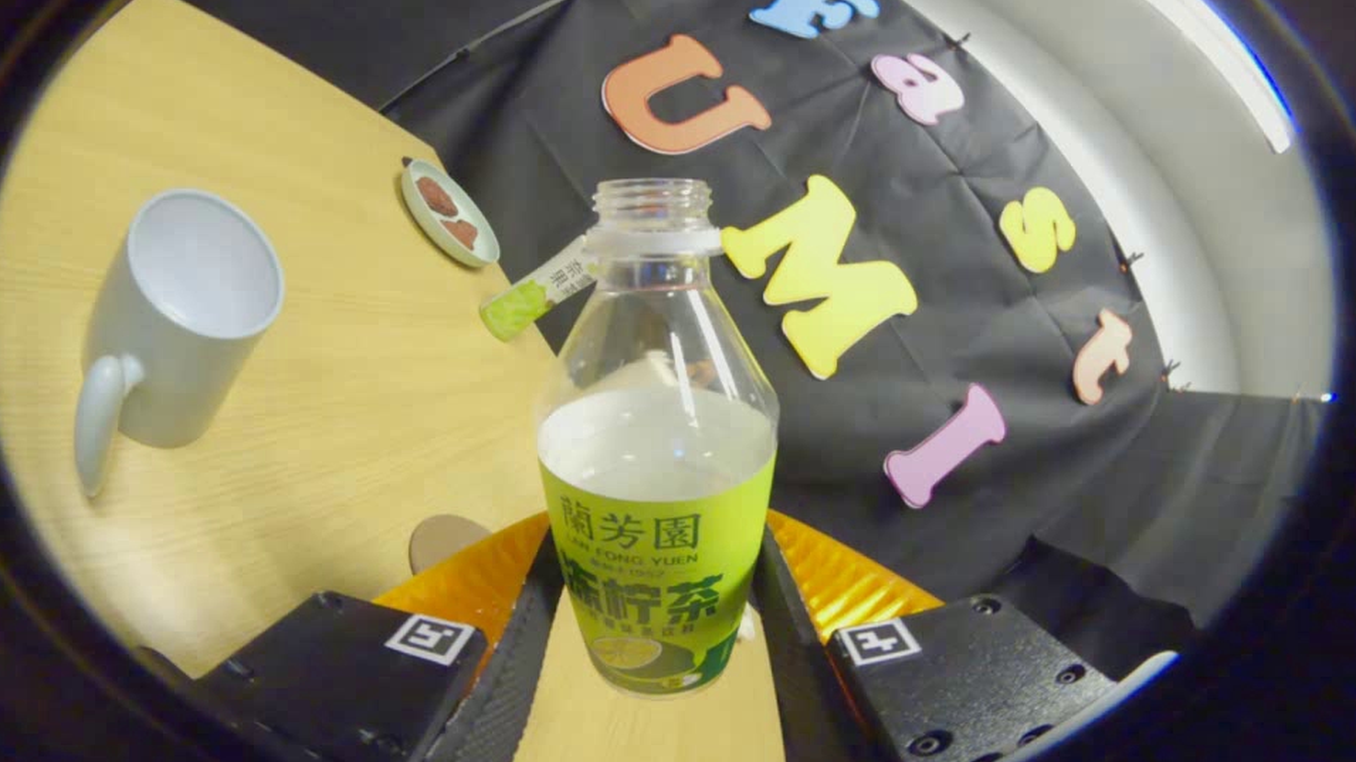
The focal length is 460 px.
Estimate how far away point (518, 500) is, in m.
0.40
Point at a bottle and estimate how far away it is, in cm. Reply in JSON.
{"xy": [660, 400], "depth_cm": 9.6}
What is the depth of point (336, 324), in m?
0.31
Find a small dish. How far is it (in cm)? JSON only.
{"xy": [477, 256], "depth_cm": 63.4}
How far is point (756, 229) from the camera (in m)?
0.79
